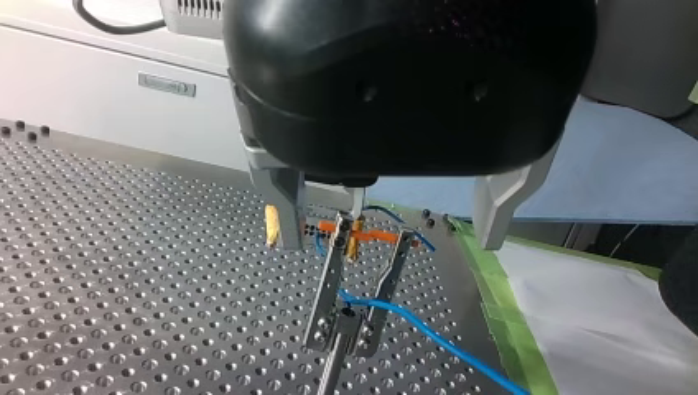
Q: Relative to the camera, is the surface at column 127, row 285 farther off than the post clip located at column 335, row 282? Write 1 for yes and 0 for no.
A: 1
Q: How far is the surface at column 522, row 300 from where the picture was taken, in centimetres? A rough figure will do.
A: 53 cm
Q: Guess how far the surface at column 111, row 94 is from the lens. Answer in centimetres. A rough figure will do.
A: 106 cm
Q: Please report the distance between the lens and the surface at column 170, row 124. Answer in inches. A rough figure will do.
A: 43 in
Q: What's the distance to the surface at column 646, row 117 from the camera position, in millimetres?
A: 1047 mm
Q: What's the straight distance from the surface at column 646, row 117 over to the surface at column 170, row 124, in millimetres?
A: 1009 mm
